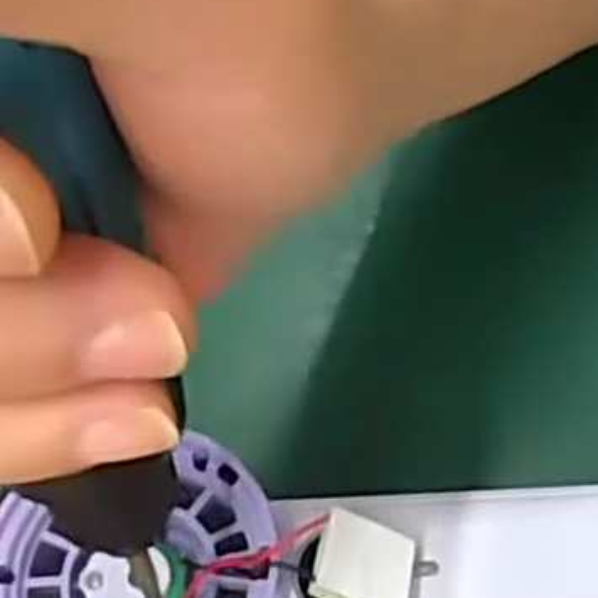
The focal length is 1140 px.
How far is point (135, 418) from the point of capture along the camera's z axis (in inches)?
5.40

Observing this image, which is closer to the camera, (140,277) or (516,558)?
(140,277)

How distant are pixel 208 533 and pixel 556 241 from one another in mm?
160

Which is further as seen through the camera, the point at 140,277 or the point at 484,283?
the point at 484,283

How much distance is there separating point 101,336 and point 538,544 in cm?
15.6

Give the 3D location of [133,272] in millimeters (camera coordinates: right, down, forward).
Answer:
(-18, -3, 130)

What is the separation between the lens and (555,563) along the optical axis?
25.3 centimetres

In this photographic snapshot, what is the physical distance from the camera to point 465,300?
360 millimetres

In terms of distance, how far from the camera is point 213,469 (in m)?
0.258

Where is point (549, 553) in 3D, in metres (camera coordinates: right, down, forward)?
(0.057, 0.057, 0.254)

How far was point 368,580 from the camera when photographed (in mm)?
233

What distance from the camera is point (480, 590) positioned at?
25.1 cm

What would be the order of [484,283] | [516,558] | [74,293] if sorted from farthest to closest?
1. [484,283]
2. [516,558]
3. [74,293]

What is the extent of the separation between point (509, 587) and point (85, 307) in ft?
0.512

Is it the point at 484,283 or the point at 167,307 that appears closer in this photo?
the point at 167,307

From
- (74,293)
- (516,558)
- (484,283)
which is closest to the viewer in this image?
(74,293)

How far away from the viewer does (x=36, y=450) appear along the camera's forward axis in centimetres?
13.8

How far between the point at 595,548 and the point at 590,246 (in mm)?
129

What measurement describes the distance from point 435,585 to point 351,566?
0.091 feet

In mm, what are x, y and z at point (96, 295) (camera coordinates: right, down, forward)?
(-22, 0, 127)

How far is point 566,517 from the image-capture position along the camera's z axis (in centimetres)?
25.7

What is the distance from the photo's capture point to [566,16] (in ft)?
0.896
